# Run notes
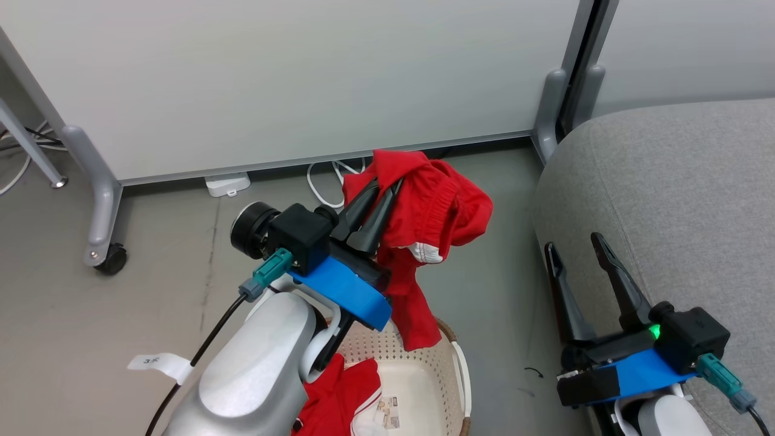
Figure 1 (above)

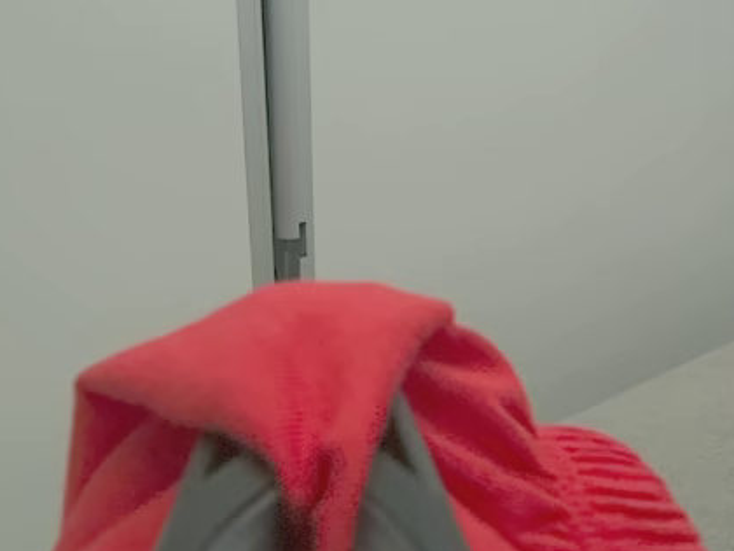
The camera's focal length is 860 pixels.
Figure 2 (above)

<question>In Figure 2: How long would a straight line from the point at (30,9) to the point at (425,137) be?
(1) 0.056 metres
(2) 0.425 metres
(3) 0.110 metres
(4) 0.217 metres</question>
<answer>(2) 0.425 metres</answer>
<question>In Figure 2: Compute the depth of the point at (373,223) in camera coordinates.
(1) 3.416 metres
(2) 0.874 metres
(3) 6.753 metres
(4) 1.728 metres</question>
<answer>(2) 0.874 metres</answer>
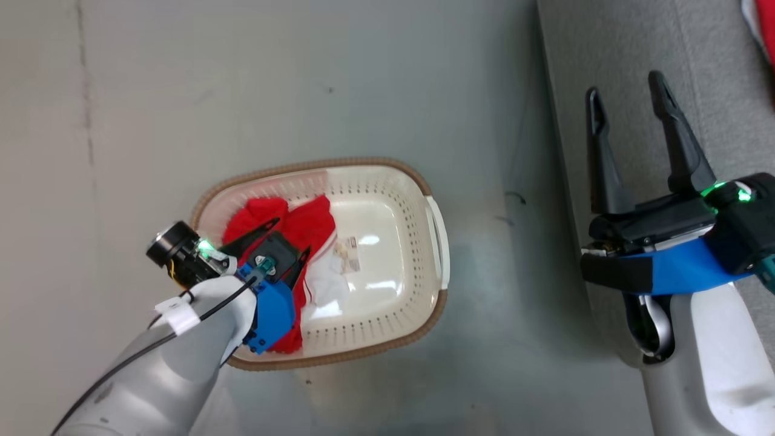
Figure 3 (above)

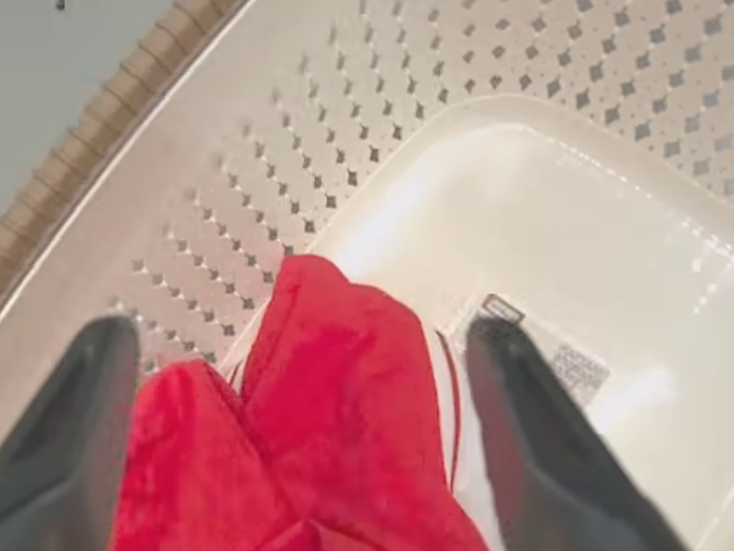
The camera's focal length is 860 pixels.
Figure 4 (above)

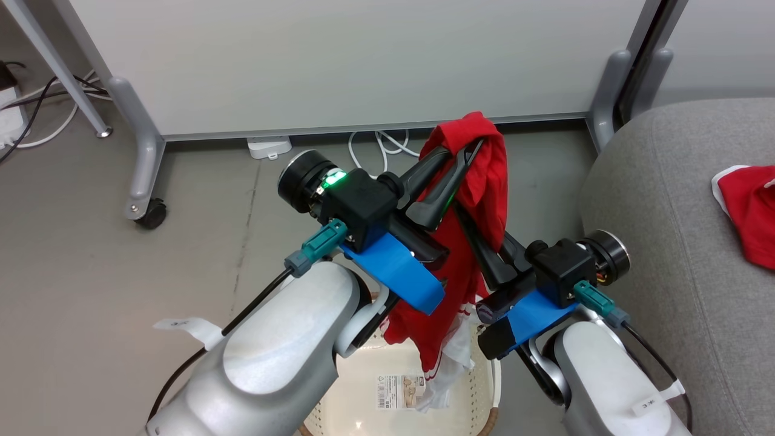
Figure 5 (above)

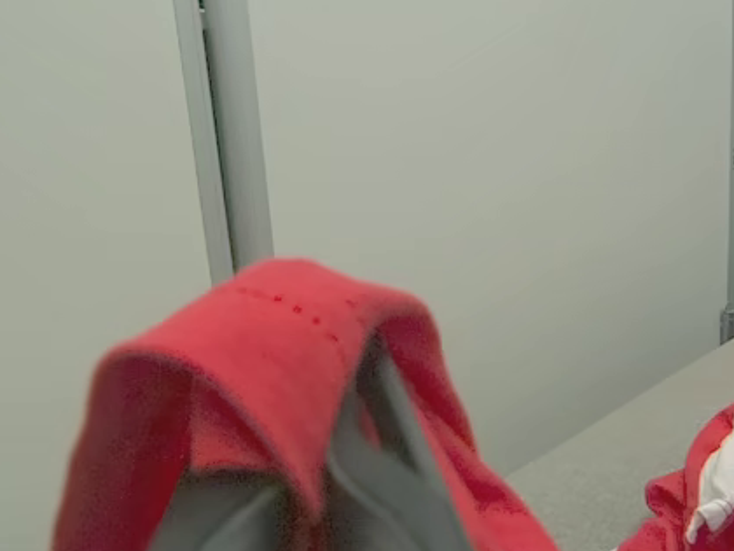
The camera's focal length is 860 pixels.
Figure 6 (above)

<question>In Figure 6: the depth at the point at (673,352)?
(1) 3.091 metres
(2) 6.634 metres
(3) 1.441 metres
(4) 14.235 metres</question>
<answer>(3) 1.441 metres</answer>
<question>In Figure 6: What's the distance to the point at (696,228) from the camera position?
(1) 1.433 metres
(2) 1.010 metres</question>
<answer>(1) 1.433 metres</answer>
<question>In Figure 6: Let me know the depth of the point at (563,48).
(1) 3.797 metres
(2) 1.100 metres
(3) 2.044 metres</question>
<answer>(2) 1.100 metres</answer>
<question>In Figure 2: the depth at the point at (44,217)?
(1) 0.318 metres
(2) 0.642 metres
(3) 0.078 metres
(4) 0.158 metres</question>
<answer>(2) 0.642 metres</answer>
